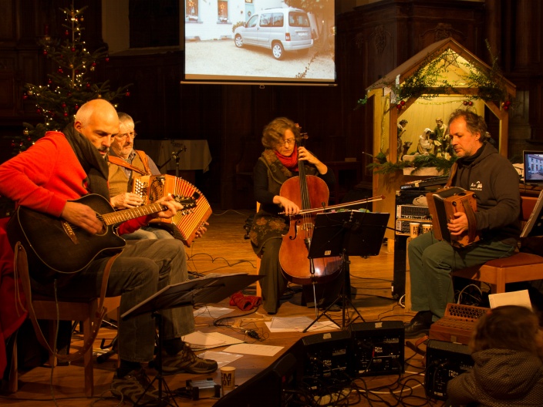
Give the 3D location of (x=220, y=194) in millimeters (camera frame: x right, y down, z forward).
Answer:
(-811, -142, 11410)

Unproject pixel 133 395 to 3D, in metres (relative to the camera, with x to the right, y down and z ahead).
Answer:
(-0.70, 0.98, 3.60)

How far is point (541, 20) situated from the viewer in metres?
9.86

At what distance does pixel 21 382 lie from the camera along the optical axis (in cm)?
396

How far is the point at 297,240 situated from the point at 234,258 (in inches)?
88.2

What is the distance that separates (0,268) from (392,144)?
5085mm

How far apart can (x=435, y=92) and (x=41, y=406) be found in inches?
219

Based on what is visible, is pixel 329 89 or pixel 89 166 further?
pixel 329 89

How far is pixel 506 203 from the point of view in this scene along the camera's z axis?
4.58 m

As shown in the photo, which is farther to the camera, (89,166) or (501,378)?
(89,166)

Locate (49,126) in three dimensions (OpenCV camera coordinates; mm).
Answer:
(-2257, -781, 7222)

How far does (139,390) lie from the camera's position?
3623 mm

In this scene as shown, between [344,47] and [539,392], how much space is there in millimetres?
8355

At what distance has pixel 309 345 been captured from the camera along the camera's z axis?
12.1 ft

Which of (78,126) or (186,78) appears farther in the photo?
(186,78)

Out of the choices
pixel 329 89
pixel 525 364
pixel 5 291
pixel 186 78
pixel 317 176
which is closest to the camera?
pixel 525 364

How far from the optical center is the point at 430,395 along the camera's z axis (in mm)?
3698

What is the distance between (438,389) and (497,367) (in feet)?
2.79

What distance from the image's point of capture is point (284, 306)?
5.62 metres

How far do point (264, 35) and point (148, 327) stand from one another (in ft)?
19.0

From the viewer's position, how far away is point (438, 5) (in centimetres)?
956

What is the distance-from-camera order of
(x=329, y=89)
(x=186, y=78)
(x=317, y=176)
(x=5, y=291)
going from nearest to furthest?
(x=5, y=291) → (x=317, y=176) → (x=186, y=78) → (x=329, y=89)

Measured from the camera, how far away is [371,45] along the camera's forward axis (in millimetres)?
9914
